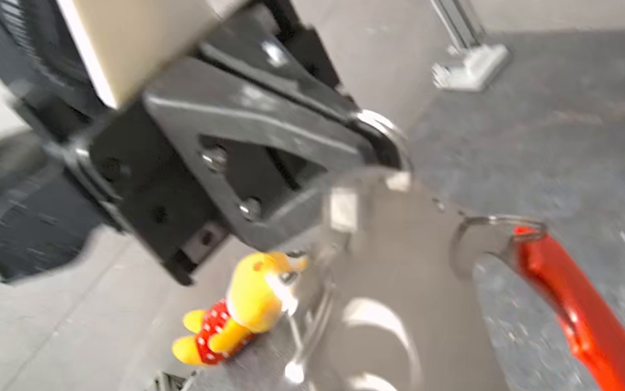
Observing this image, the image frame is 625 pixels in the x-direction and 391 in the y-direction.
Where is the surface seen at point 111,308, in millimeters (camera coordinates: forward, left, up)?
(761, 313, -169)

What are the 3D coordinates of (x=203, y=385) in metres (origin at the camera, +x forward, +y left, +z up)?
(0.684, 0.157, -0.259)

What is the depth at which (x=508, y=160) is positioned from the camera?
0.55 metres

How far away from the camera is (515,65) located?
2.177ft

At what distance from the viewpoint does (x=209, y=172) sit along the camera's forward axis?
16.6 centimetres

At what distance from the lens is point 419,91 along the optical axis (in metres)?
0.84

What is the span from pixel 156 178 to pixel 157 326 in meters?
0.68

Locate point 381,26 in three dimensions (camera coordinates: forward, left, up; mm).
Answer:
(793, -107, 239)

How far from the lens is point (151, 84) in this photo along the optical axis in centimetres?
16.2

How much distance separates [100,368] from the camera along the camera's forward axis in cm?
77.2

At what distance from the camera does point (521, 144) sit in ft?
1.81

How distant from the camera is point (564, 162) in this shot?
489 mm

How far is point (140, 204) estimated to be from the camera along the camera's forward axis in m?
0.17
